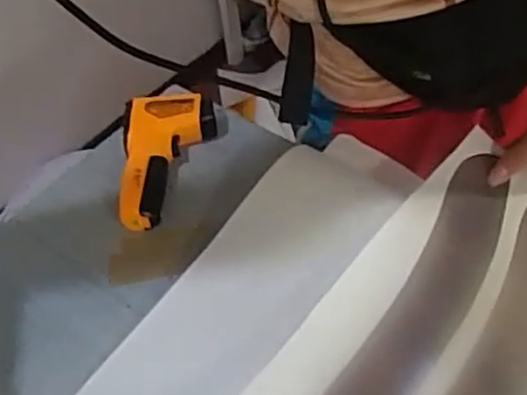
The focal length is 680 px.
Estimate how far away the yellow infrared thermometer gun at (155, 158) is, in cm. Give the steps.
Endpoints: (149, 96), (149, 230)
Physical size ~ 12.0 cm
Size in pixels = 230 - 96 = 134 px
Depth = focal length * physical size / size in pixels = 680 * 12.0 / 134 = 60.9 cm
